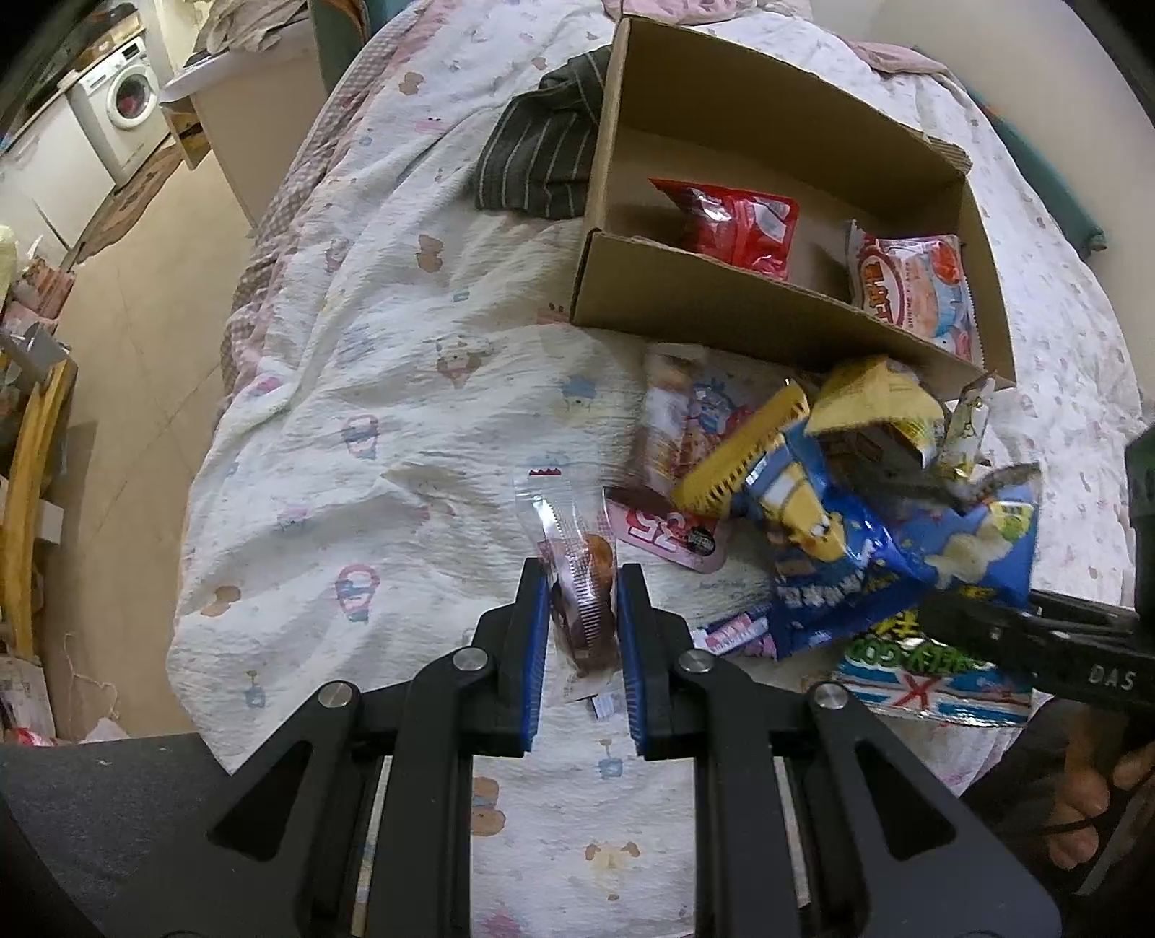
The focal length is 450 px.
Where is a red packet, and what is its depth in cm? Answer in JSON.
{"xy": [683, 539], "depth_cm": 19.7}
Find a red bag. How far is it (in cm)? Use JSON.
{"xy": [735, 226], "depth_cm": 21.7}
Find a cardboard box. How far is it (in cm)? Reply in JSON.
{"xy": [695, 105], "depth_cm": 22.6}
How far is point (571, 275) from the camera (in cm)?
24.0
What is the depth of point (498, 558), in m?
0.186
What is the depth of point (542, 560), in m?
0.116
